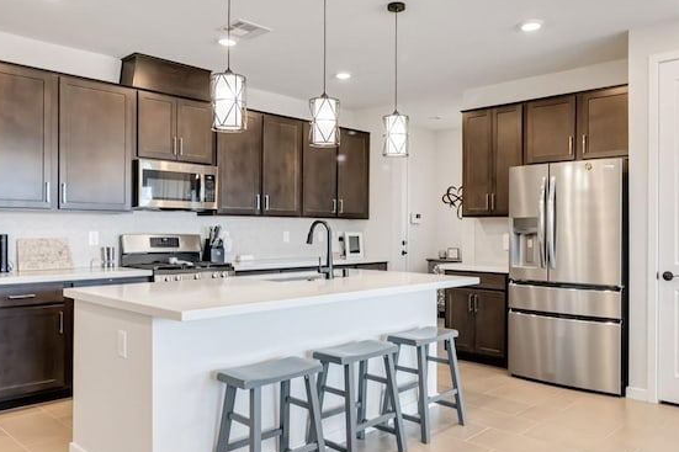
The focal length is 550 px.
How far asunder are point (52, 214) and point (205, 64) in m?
1.77

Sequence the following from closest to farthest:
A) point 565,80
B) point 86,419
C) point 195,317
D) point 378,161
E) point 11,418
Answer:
1. point 195,317
2. point 86,419
3. point 11,418
4. point 565,80
5. point 378,161

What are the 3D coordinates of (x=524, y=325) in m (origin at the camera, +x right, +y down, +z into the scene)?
(1.53, 0.82, 4.45)

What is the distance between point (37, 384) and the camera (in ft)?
12.3

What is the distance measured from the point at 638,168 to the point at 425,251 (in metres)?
3.76

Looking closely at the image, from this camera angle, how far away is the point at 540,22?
3.76m

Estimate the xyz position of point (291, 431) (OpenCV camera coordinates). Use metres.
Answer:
(-0.25, 1.07, 2.84)

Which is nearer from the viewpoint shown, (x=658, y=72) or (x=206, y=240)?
(x=658, y=72)

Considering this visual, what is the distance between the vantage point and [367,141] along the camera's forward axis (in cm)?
669

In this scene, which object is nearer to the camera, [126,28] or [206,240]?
[126,28]

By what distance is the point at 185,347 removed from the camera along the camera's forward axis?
2398mm

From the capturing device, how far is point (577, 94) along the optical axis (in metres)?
4.59

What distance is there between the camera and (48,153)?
13.4 feet

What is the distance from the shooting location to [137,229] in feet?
16.0

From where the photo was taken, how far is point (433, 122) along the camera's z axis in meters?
7.17

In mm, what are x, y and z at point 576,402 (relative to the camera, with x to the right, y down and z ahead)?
(1696, 1263, 3833)

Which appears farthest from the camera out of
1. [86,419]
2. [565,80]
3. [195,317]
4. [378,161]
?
[378,161]

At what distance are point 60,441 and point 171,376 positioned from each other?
1.29 meters

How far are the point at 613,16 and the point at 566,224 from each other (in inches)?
59.0

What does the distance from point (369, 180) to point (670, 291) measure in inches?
148

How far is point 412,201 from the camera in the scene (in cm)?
711

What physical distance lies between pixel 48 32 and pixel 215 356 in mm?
3006

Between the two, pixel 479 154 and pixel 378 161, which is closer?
pixel 479 154
